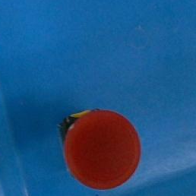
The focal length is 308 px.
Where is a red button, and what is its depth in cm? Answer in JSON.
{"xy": [101, 148], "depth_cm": 14.9}
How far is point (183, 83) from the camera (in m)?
0.240
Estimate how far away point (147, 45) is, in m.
0.241
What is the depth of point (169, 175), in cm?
22.7
